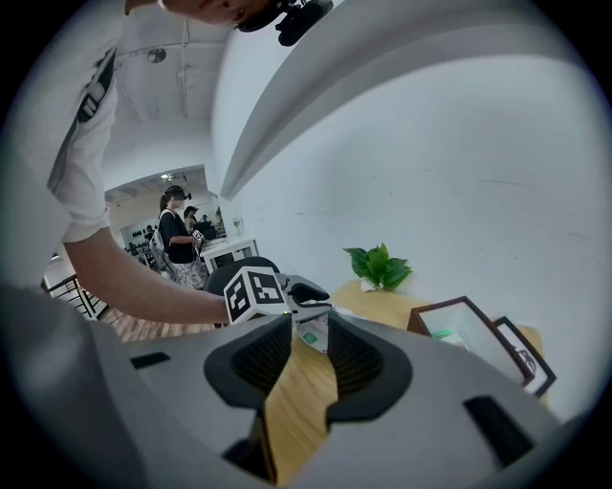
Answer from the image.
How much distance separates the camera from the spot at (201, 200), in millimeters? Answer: 4013 mm
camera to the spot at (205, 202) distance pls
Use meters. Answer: 4.092 m
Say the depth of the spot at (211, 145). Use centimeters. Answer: 230.0 cm
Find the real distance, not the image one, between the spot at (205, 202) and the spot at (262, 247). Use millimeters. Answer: 4108 mm
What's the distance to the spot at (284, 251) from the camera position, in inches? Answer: 40.9 in
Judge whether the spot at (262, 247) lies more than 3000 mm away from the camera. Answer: No
